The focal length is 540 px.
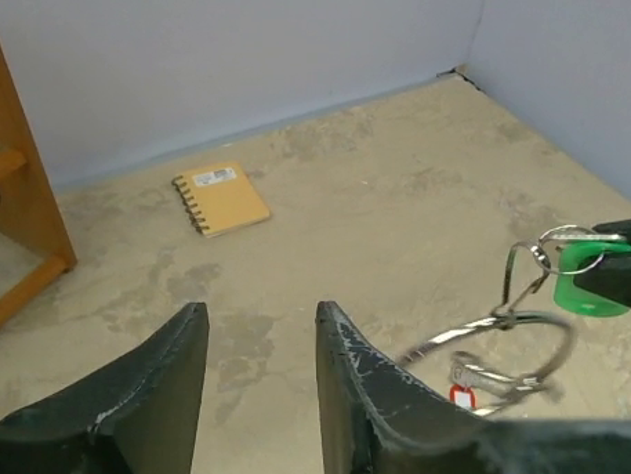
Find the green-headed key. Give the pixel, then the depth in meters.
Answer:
(579, 295), 0.170 meters

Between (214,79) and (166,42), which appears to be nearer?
(166,42)

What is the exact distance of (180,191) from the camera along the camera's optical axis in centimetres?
62.4

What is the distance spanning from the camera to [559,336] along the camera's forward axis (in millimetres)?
545

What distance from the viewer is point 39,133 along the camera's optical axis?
0.592m

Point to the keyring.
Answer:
[471, 326]

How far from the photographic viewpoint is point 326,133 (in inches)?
29.03

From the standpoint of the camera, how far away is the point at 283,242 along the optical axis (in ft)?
1.956

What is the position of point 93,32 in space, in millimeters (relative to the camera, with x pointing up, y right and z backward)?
(216, -236, -550)

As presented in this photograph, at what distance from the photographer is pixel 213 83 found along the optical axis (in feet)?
2.202

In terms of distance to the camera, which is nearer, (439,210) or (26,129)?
(26,129)

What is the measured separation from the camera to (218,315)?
522mm

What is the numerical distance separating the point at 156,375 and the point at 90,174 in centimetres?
62.2

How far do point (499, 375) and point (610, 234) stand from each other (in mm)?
395

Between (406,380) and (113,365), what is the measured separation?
0.169 feet

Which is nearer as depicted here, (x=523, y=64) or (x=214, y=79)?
(x=214, y=79)

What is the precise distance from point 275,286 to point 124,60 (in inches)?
12.07

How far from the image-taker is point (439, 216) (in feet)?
2.121

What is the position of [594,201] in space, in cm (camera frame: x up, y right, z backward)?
(4.6, 35.2, -68.9)
